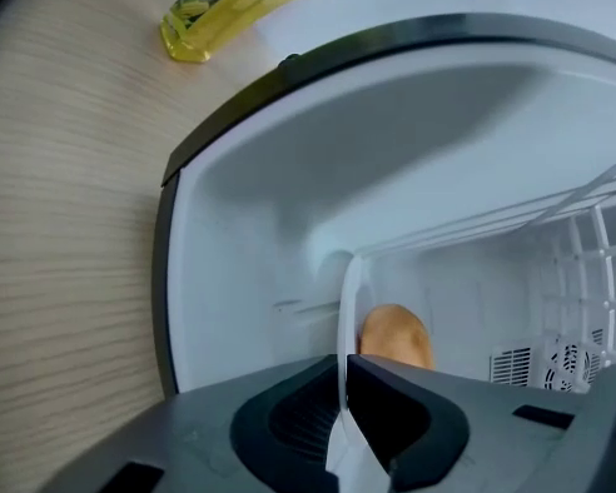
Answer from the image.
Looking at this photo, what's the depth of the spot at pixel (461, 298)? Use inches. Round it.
Roughly 6 inches.
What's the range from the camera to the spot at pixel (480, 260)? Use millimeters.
It's 152 millimeters away.
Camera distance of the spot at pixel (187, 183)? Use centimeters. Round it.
Close to 6 centimeters.
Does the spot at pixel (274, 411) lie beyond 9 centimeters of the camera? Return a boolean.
False
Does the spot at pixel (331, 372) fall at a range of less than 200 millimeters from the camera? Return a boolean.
True
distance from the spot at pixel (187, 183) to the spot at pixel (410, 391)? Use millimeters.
I get 110 millimeters.
